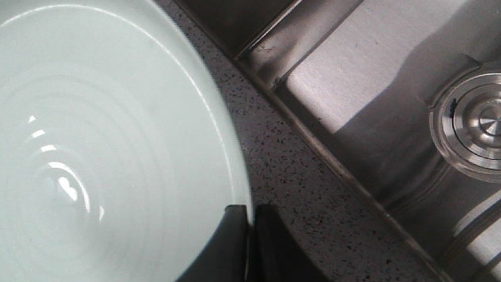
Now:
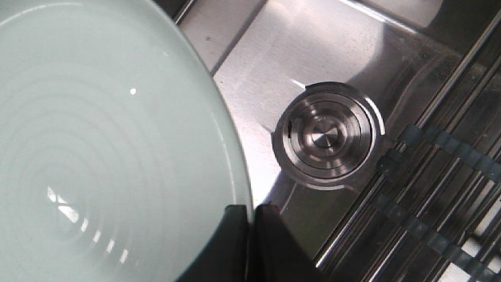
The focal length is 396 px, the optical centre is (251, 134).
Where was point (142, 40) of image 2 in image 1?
moved
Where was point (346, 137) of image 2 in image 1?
out of view
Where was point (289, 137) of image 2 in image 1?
[451, 116]
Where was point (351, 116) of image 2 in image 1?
out of view
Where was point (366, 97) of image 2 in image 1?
out of view
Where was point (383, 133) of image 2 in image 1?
out of view
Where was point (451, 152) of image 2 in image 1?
out of view
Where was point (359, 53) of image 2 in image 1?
out of view
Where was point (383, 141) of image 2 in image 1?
out of view
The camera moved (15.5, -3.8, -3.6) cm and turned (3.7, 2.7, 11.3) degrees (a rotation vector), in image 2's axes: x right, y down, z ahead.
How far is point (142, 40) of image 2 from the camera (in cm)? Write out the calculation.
In image 1: it moved, so can't triangulate
Depth by eye ≈ 13.0 cm
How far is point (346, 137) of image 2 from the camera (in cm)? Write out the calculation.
In image 1: out of view, so can't triangulate
Depth by eye ≈ 49.0 cm
